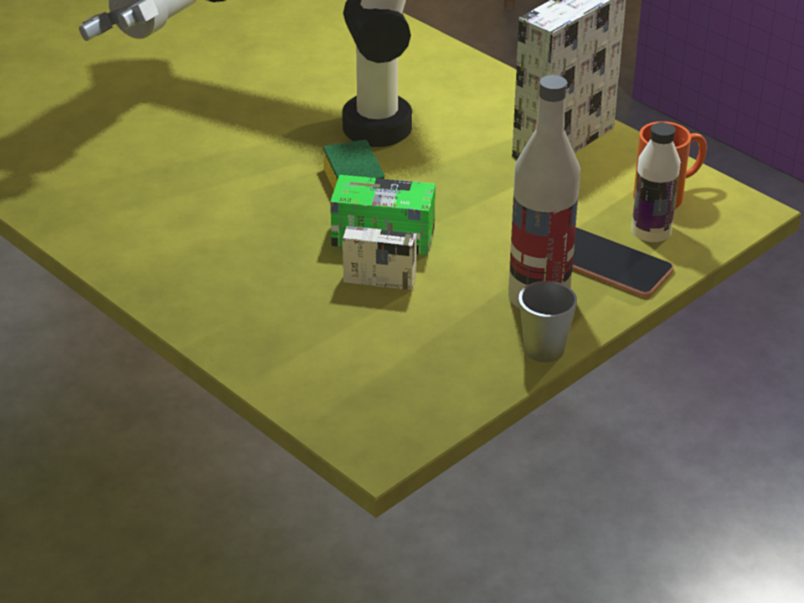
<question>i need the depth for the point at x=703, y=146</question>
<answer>2.24 m</answer>
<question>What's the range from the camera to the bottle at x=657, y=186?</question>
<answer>2.12 m</answer>
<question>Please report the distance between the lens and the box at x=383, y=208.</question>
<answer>2.12 m</answer>
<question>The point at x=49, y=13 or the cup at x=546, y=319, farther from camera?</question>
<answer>the point at x=49, y=13</answer>
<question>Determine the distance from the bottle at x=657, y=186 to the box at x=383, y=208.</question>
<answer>0.34 m</answer>
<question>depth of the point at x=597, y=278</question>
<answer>2.11 m</answer>
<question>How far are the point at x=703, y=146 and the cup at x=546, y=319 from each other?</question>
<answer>0.44 m</answer>
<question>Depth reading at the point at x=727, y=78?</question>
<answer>3.58 m</answer>
